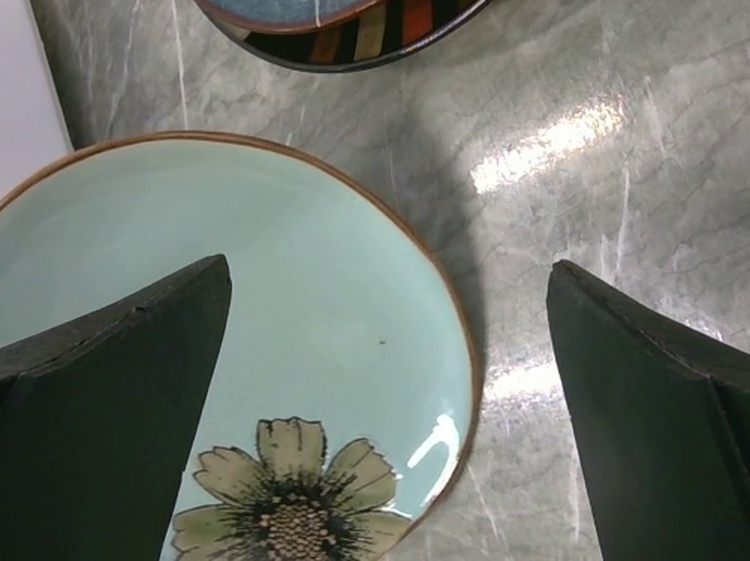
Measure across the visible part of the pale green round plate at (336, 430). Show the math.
Physical size ≈ 19.2 cm
Edges: (35, 177), (425, 511)
Apparent size = √((425 - 35)² + (511 - 177)²) = 513 px
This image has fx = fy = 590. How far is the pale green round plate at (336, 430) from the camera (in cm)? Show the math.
Distance from the camera = focal length · physical size / apparent size = 590 · 19.2 / 513 = 22.1 cm
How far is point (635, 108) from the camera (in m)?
0.176
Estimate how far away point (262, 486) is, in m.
0.247
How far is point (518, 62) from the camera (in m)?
0.197
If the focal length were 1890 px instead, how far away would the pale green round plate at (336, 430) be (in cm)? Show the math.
Distance from the camera = focal length · physical size / apparent size = 1890 · 19.2 / 513 = 70.7 cm
